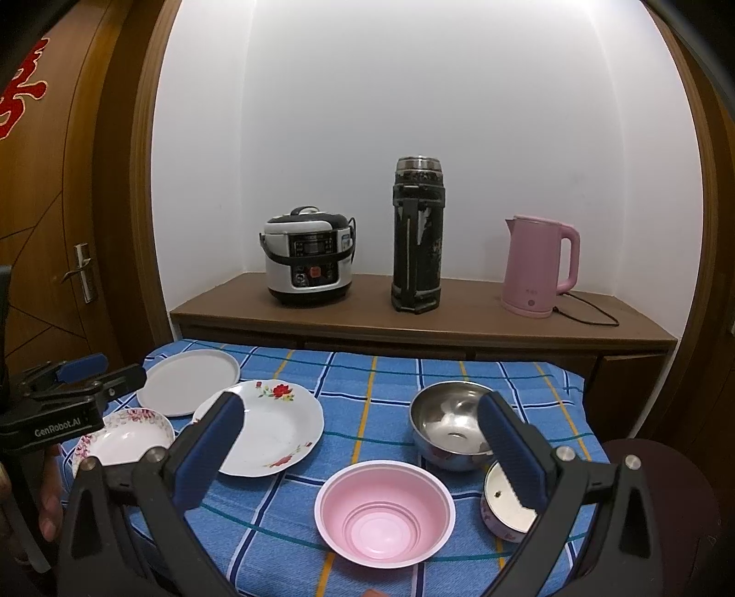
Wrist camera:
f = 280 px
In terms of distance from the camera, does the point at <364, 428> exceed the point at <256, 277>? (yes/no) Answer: no
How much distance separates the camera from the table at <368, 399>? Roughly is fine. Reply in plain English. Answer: The distance between the lens and the table at <368, 399> is 39 centimeters.
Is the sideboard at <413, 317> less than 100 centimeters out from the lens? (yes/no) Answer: yes
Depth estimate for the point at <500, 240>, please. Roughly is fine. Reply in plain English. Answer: The distance between the lens and the point at <500, 240> is 79 centimeters.
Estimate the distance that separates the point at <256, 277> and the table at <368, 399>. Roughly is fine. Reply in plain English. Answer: The Euclidean distance from the point at <256, 277> to the table at <368, 399> measures 65 centimeters.
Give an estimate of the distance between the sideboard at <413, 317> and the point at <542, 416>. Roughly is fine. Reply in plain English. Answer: In the real scene, the sideboard at <413, 317> and the point at <542, 416> are separated by 32 centimeters, point to point.
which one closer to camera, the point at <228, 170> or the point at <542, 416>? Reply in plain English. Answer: In the comparison between the point at <228, 170> and the point at <542, 416>, the closer to the camera is the point at <542, 416>.
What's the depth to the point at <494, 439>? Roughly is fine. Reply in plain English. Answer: Looking through the camera, the point at <494, 439> is about 9 centimeters away.
